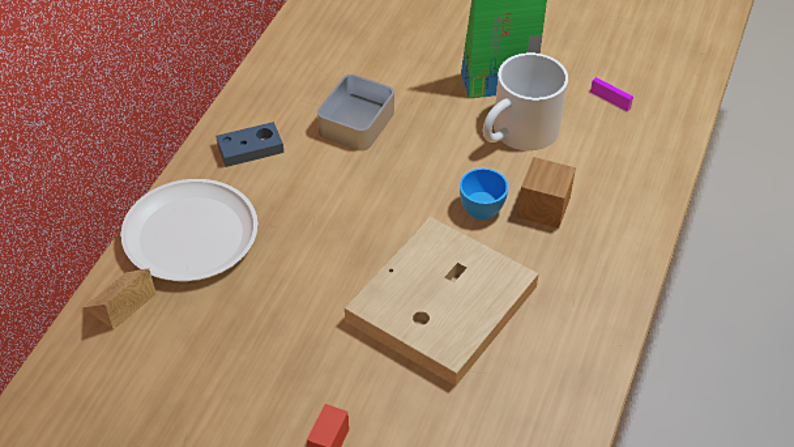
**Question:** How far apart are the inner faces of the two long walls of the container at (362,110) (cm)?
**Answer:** roughly 5.9cm

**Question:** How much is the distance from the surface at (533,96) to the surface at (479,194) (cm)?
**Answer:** roughly 16.1cm

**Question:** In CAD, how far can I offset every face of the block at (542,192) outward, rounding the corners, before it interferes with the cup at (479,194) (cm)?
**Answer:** roughly 1.3cm

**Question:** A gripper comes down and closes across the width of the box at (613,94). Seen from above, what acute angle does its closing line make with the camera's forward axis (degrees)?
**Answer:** roughly 40 deg

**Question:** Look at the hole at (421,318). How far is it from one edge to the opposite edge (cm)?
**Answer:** roughly 1.7cm

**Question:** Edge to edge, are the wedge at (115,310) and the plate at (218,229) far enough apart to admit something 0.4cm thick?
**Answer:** yes

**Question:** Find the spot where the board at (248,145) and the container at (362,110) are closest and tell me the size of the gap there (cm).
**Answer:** roughly 4.6cm

